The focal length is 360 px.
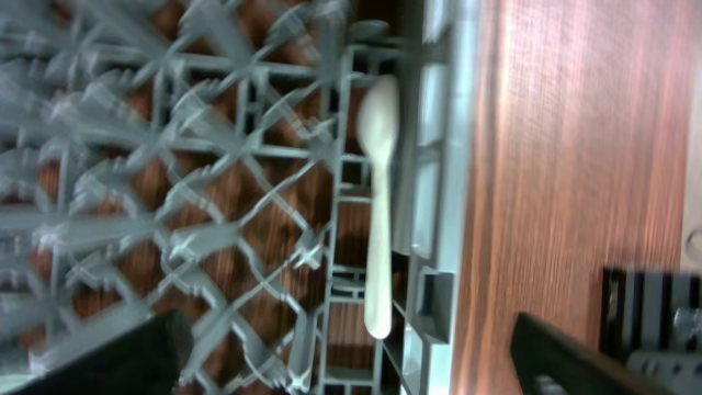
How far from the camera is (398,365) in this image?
0.619 ft

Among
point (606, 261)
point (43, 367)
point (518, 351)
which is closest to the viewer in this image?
point (518, 351)

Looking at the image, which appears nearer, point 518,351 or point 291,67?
point 518,351

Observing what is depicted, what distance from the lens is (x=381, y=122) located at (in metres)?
0.21

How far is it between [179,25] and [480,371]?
0.31 metres

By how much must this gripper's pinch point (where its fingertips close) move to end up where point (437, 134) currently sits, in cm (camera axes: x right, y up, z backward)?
(4.0, 6.2, -6.3)

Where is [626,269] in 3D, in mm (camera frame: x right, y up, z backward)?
(193, -50, -243)

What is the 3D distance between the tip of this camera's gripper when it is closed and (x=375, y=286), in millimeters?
120

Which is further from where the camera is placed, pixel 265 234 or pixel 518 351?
pixel 265 234

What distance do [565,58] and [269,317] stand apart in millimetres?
275

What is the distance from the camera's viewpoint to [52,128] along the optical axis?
0.709 feet

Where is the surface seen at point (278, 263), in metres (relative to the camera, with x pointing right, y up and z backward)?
(-0.045, -0.044, -0.231)

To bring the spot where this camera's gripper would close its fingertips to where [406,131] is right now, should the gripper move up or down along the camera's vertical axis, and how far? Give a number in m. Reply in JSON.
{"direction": "up", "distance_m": 0.071}

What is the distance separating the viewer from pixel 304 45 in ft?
0.76

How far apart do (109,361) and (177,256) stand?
0.579ft

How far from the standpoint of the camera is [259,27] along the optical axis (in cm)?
23.1

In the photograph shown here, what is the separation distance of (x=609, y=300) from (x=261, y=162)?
0.846ft

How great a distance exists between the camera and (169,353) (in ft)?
0.28

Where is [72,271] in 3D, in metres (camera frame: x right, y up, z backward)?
(-0.172, -0.047, -0.221)

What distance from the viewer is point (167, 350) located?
0.271 feet

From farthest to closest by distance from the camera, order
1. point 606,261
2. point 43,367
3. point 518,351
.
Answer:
point 606,261, point 43,367, point 518,351

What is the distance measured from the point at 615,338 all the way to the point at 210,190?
291 mm

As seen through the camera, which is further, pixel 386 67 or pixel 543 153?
pixel 543 153

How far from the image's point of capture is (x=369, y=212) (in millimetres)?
231

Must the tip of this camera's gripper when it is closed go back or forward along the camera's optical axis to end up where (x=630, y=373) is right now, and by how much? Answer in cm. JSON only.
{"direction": "back", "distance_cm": 3.1}

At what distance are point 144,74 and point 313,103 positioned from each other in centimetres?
10.8

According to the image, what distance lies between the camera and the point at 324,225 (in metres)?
0.23
